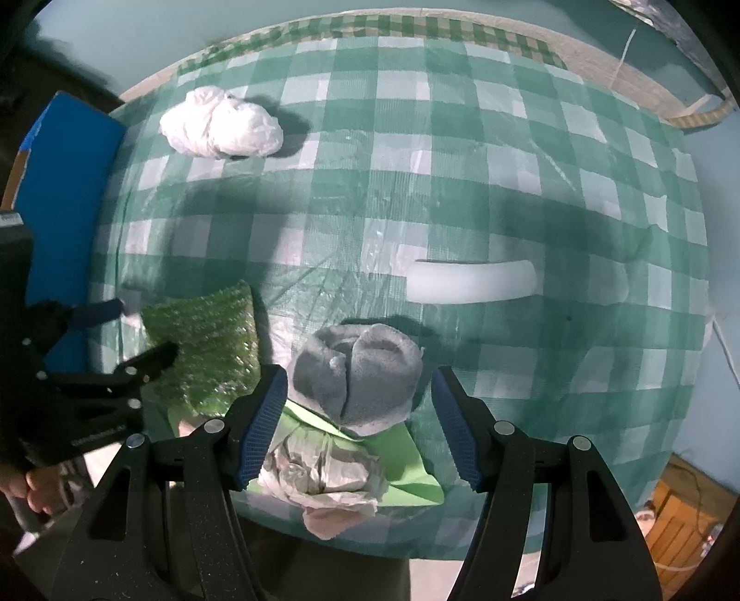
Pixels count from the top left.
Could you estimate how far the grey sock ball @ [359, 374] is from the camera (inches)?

4.7

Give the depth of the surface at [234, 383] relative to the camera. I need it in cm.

15.5

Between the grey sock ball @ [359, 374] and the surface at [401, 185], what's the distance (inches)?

4.2

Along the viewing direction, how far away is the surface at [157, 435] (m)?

0.180

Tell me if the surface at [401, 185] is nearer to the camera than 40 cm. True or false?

true

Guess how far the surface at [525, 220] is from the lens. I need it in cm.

14.1

